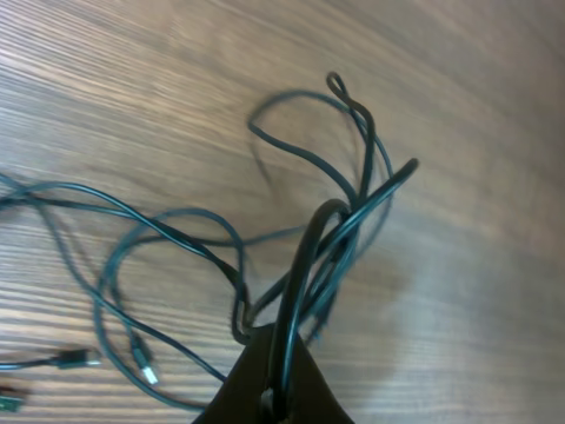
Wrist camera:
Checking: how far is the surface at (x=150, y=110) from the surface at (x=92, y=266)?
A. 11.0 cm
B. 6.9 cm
A. 11.0 cm
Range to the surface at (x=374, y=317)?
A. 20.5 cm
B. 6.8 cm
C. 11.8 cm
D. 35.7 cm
D. 35.7 cm
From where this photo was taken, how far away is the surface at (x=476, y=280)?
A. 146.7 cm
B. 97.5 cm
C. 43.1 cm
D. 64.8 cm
C. 43.1 cm
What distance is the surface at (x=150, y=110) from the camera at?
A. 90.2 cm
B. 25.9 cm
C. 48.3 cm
B. 25.9 cm
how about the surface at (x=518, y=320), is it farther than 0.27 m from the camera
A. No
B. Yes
B. Yes
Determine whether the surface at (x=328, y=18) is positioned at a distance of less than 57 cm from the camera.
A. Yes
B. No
A. Yes
